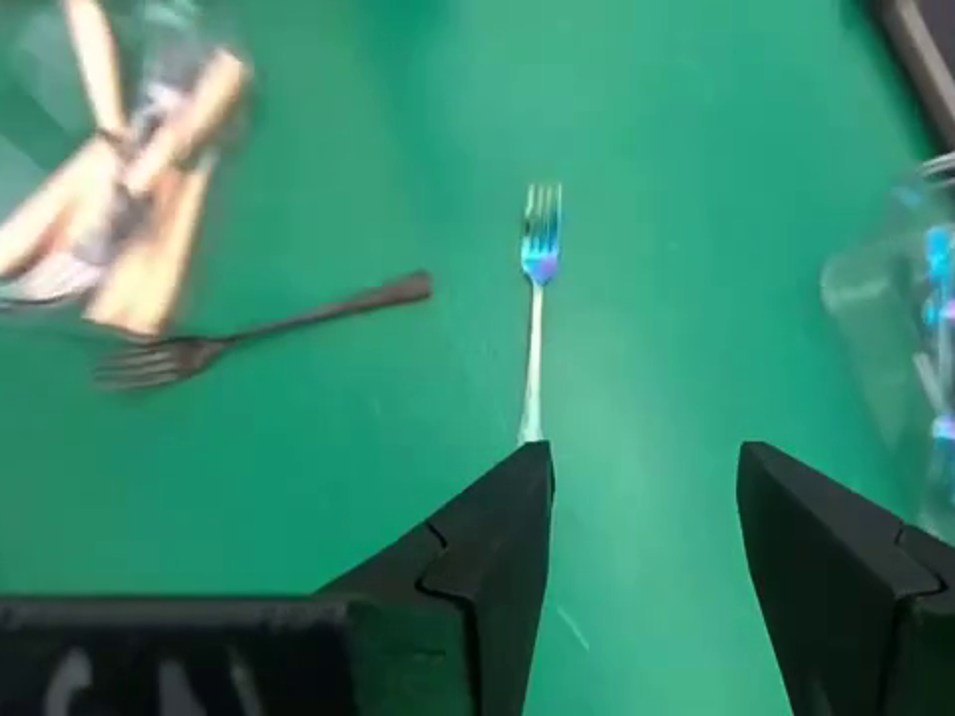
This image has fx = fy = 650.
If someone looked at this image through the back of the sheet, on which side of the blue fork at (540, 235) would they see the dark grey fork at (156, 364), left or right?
right
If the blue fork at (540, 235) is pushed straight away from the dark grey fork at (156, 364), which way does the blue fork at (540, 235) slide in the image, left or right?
right
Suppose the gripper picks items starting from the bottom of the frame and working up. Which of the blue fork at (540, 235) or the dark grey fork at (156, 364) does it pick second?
the blue fork
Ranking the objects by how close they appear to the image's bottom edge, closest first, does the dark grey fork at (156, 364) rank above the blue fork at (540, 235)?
yes
